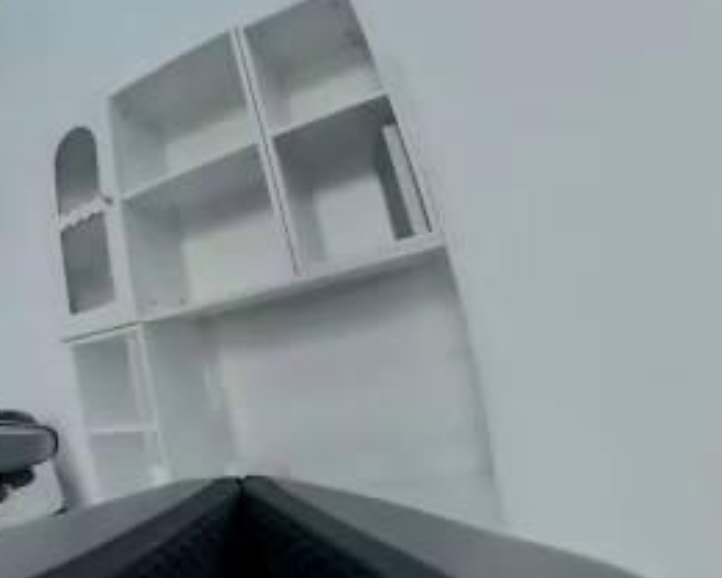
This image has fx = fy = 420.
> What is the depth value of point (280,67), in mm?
Depth: 1059 millimetres.
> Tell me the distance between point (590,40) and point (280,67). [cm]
Just about 80.8 centimetres.
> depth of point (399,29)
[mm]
Depth: 1035 millimetres.
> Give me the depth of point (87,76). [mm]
It's roughly 1316 millimetres from the lens.
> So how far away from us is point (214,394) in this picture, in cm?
About 117.4 centimetres from the camera.
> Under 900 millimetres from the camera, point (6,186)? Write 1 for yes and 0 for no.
0
